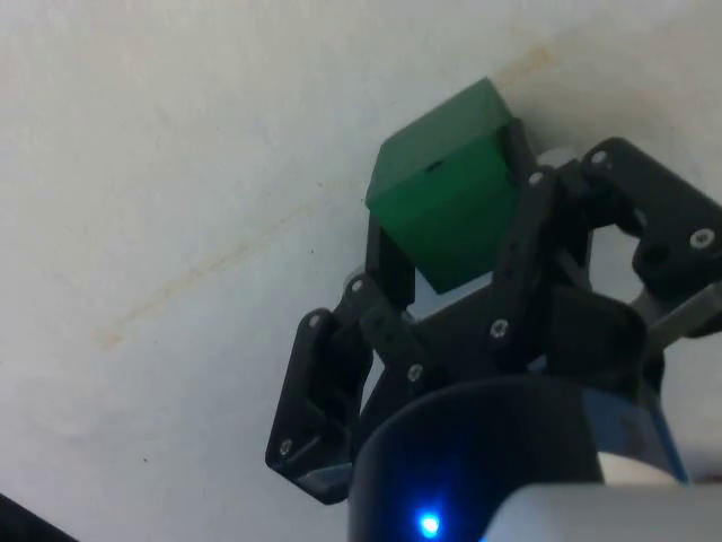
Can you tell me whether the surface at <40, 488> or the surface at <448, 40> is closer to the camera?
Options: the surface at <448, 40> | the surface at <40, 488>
the surface at <448, 40>
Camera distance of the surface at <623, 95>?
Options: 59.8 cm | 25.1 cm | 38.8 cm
25.1 cm
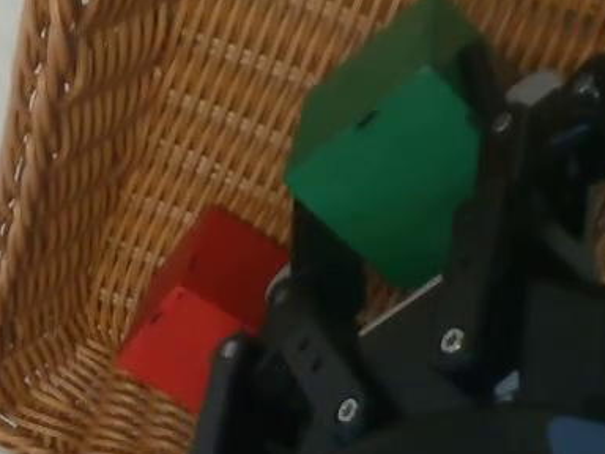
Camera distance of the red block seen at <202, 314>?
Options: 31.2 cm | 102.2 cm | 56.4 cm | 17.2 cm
31.2 cm
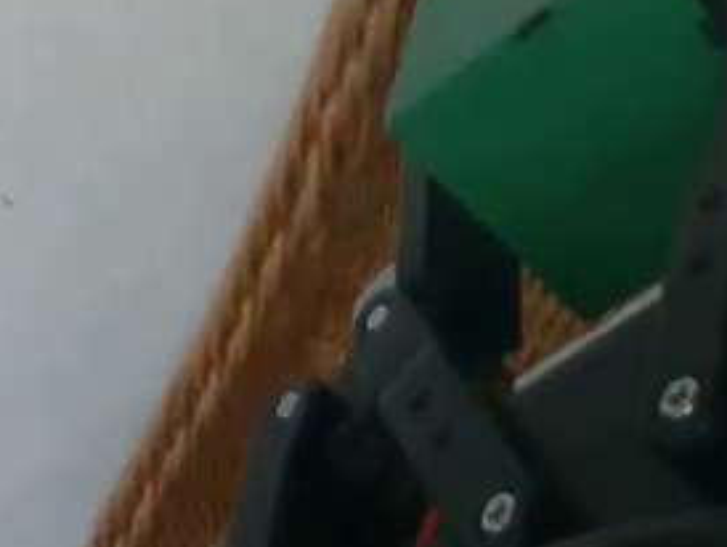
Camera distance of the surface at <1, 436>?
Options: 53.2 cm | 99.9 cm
53.2 cm
